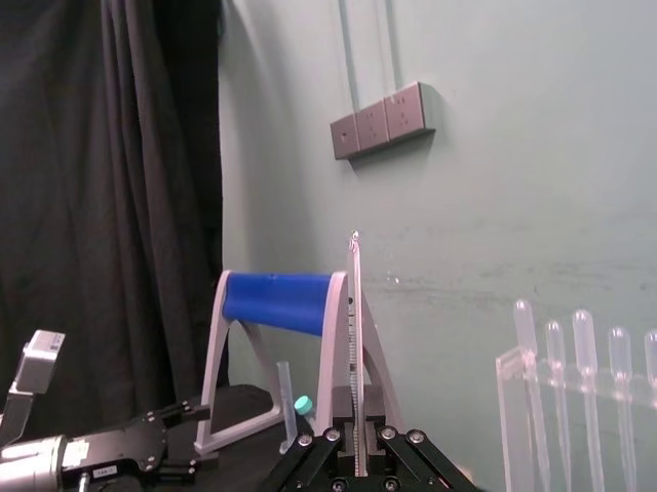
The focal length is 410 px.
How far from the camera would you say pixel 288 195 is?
116.9 centimetres

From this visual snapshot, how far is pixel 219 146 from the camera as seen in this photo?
1.302 meters

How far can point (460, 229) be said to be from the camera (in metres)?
0.748

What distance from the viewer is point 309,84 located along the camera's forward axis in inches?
40.74

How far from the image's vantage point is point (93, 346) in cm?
112.3

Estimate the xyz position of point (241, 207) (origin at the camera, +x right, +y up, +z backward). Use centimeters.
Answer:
(-31.3, 15.6, -139.5)

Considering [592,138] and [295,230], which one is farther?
[295,230]

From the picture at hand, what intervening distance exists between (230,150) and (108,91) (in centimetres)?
42.7

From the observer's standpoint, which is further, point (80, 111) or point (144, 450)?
point (80, 111)

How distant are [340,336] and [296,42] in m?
0.901

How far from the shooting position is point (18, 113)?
3.482 feet

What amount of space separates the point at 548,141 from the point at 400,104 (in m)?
0.278

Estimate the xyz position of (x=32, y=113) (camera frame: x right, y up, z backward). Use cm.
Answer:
(-80.5, 37.5, -107.4)

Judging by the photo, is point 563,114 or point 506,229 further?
point 506,229

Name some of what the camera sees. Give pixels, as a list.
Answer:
- thermometer (356,338)

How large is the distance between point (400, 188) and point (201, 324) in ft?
1.970

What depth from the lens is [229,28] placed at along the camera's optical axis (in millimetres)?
1312

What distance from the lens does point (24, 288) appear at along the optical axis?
1.065 meters
